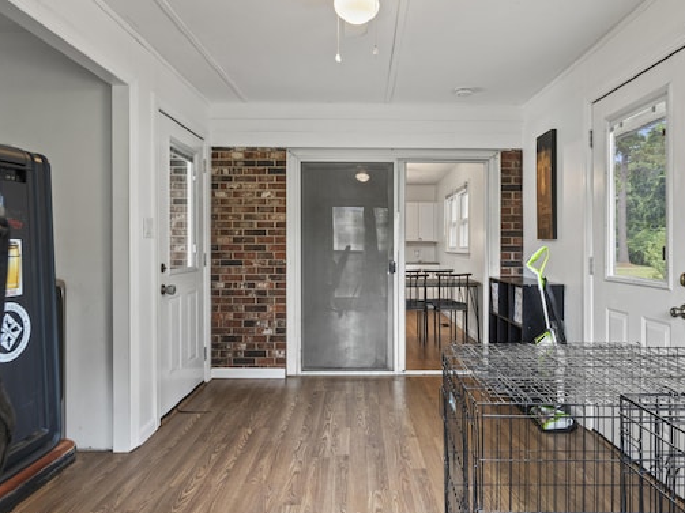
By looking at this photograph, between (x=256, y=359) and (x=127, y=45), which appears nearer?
(x=127, y=45)

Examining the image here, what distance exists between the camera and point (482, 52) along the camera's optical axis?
294 centimetres

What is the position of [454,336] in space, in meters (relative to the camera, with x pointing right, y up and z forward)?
(1.44, -1.03, 6.06)

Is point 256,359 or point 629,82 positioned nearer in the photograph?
point 629,82

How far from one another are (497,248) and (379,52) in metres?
2.04

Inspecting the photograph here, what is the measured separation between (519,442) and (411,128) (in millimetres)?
2658

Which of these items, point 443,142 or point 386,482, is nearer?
point 386,482

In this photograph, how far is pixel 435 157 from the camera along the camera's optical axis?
13.9 ft

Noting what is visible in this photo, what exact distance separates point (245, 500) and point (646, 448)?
6.46ft

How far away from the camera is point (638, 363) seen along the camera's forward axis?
1.54m

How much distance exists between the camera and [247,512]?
6.90 feet

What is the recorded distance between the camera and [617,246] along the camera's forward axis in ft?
8.60

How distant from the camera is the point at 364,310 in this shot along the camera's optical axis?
14.2 feet

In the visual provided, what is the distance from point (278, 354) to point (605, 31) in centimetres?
337

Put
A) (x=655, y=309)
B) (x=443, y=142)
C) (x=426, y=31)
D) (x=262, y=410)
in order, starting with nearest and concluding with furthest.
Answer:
(x=655, y=309) → (x=426, y=31) → (x=262, y=410) → (x=443, y=142)

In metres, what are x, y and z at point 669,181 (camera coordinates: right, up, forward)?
(1.52, 0.35, 2.13)

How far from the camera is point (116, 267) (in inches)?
109

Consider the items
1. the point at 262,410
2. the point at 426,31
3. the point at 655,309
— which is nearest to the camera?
the point at 655,309

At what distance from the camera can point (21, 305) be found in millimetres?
1100

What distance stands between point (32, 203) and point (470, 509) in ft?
5.29

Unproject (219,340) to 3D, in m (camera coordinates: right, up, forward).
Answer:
(-1.06, -0.74, 4.28)

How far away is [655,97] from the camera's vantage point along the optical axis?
224 cm

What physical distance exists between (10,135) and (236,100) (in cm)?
172
